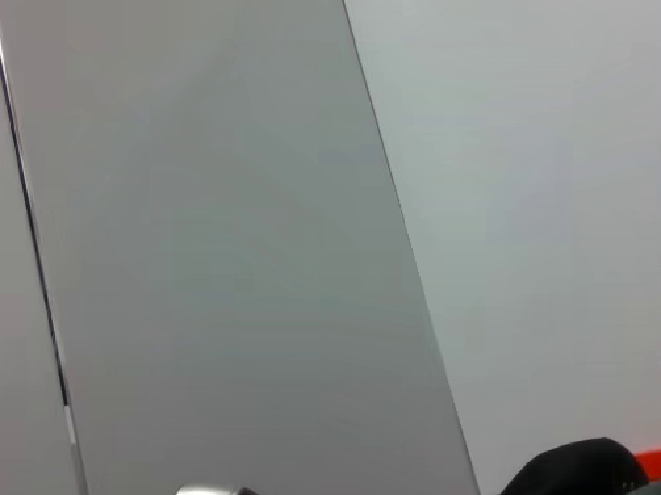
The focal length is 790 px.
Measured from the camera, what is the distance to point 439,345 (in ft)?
2.855

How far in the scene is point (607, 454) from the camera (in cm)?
51.8

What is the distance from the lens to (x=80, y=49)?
2.798 feet

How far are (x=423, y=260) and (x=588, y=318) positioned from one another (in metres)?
0.225

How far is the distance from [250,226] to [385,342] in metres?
0.190

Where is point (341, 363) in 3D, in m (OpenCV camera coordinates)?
(0.011, 0.120, 0.821)

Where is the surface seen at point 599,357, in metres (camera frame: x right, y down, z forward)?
(0.238, 0.098, 0.704)

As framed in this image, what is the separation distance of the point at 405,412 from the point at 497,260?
0.606 feet

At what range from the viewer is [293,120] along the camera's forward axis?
0.911 metres

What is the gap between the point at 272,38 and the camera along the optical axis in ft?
3.076

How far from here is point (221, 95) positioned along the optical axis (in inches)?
35.07

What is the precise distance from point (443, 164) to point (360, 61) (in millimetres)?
196

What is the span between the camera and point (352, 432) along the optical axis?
0.795 m

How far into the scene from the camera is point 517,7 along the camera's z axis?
2.476 ft

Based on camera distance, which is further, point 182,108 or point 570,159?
point 182,108

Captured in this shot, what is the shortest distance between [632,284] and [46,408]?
53.0cm

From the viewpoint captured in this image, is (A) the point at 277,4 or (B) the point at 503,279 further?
(A) the point at 277,4

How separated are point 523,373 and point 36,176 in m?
0.517

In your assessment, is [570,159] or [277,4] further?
[277,4]

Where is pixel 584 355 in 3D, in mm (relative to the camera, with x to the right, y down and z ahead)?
(228, 97, 717)

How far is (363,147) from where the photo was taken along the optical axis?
36.69 inches
